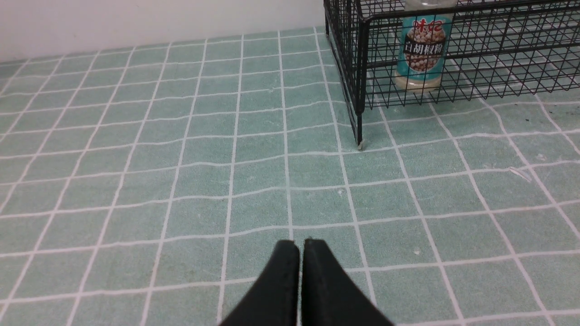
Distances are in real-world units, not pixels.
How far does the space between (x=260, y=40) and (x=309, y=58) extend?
8.1cm

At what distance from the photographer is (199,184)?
333 millimetres

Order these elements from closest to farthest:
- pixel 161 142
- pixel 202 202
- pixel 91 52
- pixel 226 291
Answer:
1. pixel 226 291
2. pixel 202 202
3. pixel 161 142
4. pixel 91 52

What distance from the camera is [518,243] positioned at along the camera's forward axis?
0.27 metres

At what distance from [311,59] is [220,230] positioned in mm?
262

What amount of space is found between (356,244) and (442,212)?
0.07 meters

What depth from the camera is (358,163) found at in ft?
1.12

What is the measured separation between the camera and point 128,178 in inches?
13.59

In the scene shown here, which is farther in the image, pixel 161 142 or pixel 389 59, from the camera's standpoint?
pixel 389 59

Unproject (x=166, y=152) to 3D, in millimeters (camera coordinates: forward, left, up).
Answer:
(368, 113, 14)

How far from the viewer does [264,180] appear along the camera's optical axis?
33.3 cm

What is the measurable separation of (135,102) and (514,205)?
14.52 inches

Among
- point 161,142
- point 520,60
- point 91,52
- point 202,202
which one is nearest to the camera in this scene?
point 202,202

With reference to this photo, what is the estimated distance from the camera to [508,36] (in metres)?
0.49

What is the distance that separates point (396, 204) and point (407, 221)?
0.02 m

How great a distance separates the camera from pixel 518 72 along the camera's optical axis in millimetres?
427

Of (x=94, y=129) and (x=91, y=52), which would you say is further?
(x=91, y=52)

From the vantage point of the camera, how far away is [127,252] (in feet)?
0.94

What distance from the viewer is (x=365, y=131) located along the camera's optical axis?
0.37m

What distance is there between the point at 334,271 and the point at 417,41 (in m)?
0.31

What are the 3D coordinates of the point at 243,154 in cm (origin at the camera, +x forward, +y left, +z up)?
(36.0, 4.3, 1.2)

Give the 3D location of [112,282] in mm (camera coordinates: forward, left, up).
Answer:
(270, 118, -75)

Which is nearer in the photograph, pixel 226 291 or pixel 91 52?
pixel 226 291
